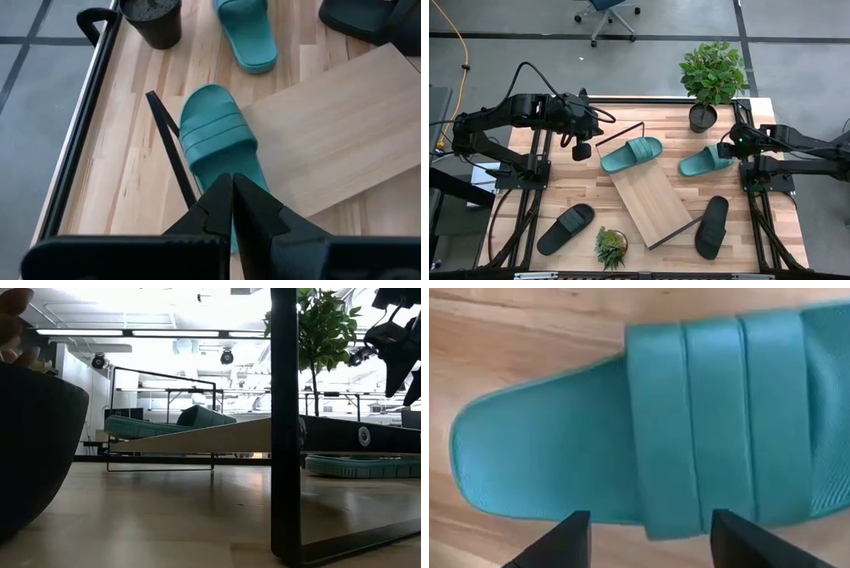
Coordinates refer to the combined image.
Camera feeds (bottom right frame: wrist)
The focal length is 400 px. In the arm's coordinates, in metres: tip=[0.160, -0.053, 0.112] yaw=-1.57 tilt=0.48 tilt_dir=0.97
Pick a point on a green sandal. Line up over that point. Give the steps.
Green sandal: at (709, 420)
Where the gripper would land: (706, 487)
Error right in the picture ≈ 0.001 m
Error up in the picture ≈ 0.029 m
Picture right, in the arm's axes = (cos(yaw), sin(yaw)) = (cos(-1.57), sin(-1.57)) = (0.001, -1.000)
Picture up, in the arm's axes = (-sin(yaw), cos(yaw)) = (1.000, 0.001)
Move = error right × picture right + error up × picture up = 0.001 × (0.001, -1.000) + 0.029 × (1.000, 0.001) = (0.029, -0.001) m
New position = tip + move = (0.160, -0.053) + (0.029, -0.001) = (0.189, -0.054) m
Length of the move = √(0.029² + (-0.001)²) = 0.029 m
Lined up to begin with (within 0.02 m)? 0.029 ≥ 0.02, so no
